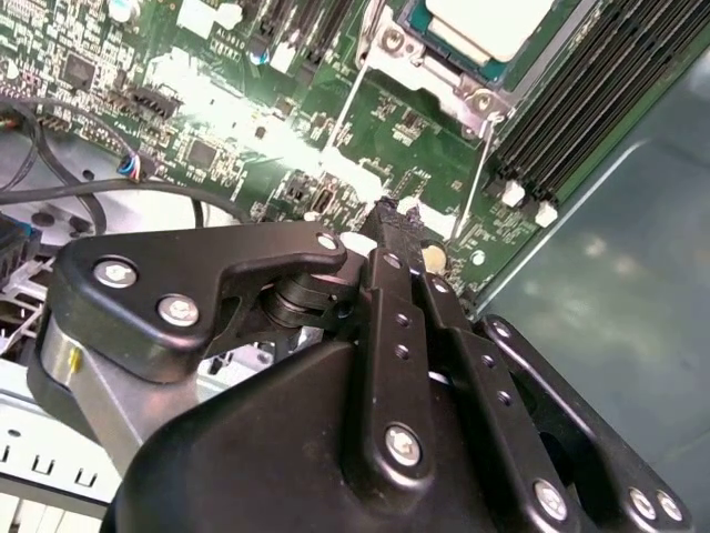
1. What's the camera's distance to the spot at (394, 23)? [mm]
Relative to the camera, the spot at (394, 23) sits at a depth of 171 millimetres.
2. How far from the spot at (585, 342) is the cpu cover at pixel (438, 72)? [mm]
The actual distance between the cpu cover at pixel (438, 72) and the spot at (585, 342) is close to 162 millimetres.
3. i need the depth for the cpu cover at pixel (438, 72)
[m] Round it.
The estimated depth of the cpu cover at pixel (438, 72) from the camera is 0.18 metres.
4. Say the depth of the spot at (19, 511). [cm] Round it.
The distance between the lens and the spot at (19, 511) is 35 centimetres.
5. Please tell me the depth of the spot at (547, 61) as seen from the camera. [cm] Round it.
From the lens, the spot at (547, 61) is about 18 centimetres away.
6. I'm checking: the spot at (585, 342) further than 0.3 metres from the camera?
No
